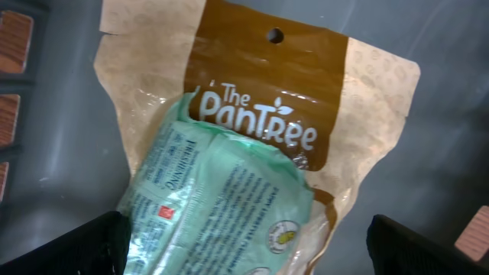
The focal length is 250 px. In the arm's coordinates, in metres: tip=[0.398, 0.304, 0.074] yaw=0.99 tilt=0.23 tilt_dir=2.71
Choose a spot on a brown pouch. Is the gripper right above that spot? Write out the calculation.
Brown pouch: at (267, 76)
Spot straight below the gripper: (246, 179)
Gap right in the image ≈ 0.009 m
Gap up in the image ≈ 0.056 m
Image right, in the arm's axes = (cos(yaw), sin(yaw)) = (cos(0.99), sin(0.99)) = (0.549, 0.836)
Image up, in the arm's axes = (-sin(yaw), cos(yaw)) = (-0.836, 0.549)
Move = gap right × image right + gap up × image up = 0.009 × (0.549, 0.836) + 0.056 × (-0.836, 0.549) = (-0.042, 0.038) m
Goal = tip + move = (0.398, 0.304) + (-0.042, 0.038) = (0.356, 0.342) m
Length of the move = √((-0.042)² + 0.038²) = 0.057 m
Lined up (within 0.02 m)? 0.057 ≥ 0.02, so no
